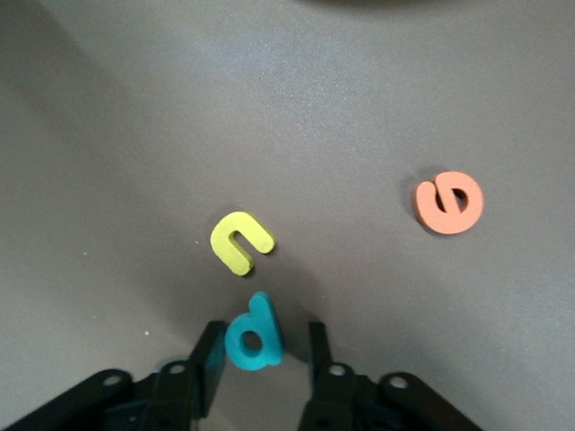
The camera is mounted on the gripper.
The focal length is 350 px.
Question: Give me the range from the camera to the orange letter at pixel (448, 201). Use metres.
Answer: 0.141

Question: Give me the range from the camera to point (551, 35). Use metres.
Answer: 0.141

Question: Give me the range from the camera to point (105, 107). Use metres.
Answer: 0.160

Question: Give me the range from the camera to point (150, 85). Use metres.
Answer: 0.157

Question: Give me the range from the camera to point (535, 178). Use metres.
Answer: 0.145

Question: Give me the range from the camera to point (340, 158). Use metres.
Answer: 0.152

